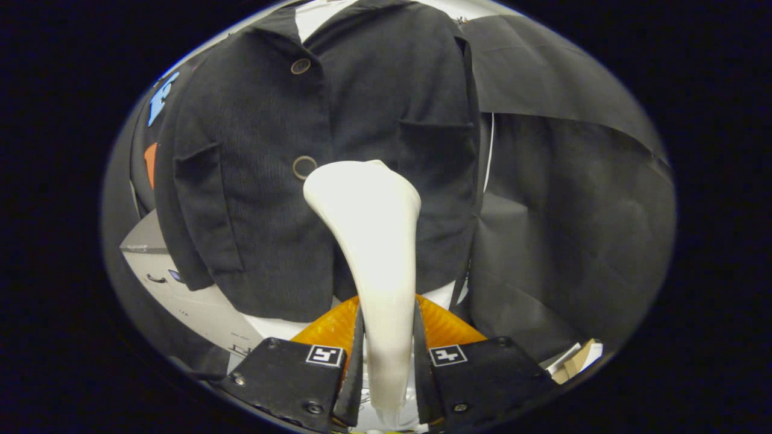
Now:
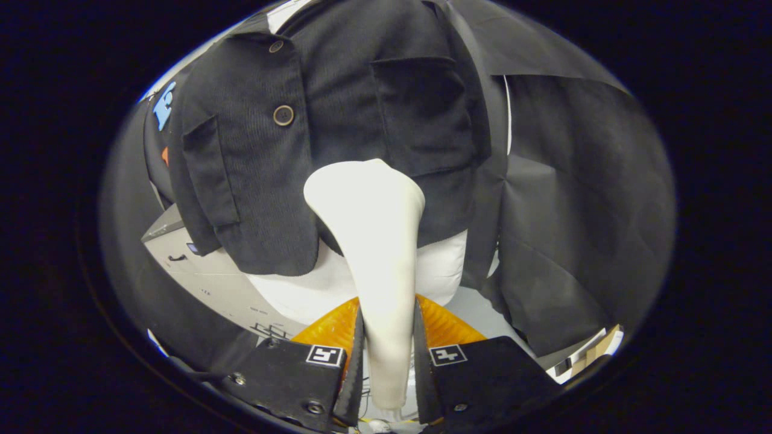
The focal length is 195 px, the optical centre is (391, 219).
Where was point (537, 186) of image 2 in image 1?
[509, 224]
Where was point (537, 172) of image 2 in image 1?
[509, 210]
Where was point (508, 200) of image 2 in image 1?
[479, 234]
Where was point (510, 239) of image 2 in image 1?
[480, 271]
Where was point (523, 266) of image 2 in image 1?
[492, 295]
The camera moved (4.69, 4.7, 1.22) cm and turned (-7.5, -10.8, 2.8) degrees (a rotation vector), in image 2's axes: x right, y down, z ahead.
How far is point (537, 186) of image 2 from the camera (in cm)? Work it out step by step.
In image 1: (509, 224)
Lens distortion: too large to triangulate
Estimated depth ≈ 53.2 cm
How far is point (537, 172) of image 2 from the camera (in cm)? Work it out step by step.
In image 1: (509, 210)
Lens distortion: too large to triangulate
Estimated depth ≈ 51.5 cm
